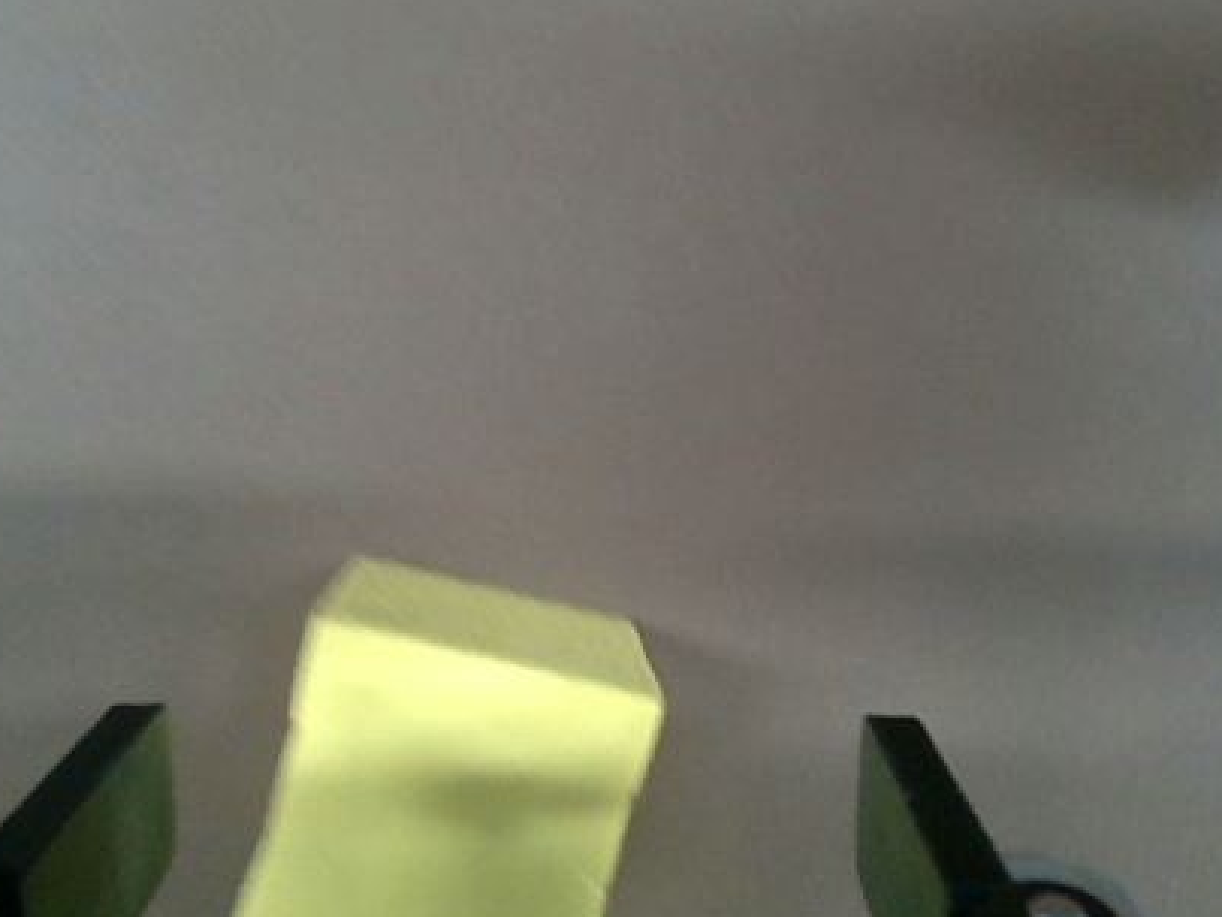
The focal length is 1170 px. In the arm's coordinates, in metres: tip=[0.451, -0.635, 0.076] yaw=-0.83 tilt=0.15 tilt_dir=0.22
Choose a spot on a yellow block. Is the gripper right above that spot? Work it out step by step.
Yellow block: pixel (472, 740)
Spot straight below the gripper: (517, 723)
Error right in the image ≈ -0.007 m
Error up in the image ≈ -0.002 m
Image right, in the arm's axes = (cos(yaw), sin(yaw)) = (cos(-0.83), sin(-0.83)) = (0.675, -0.738)
Image up, in the arm's axes = (-sin(yaw), cos(yaw)) = (0.738, 0.675)
Move = error right × image right + error up × image up = -0.007 × (0.675, -0.738) + (-0.002) × (0.738, 0.675) = (-0.006, 0.004) m
New position = tip + move = (0.451, -0.635) + (-0.006, 0.004) = (0.445, -0.631) m
Length of the move = √((-0.006)² + 0.004²) = 0.007 m
Lined up (within 0.02 m)? 0.007 < 0.02, so yes
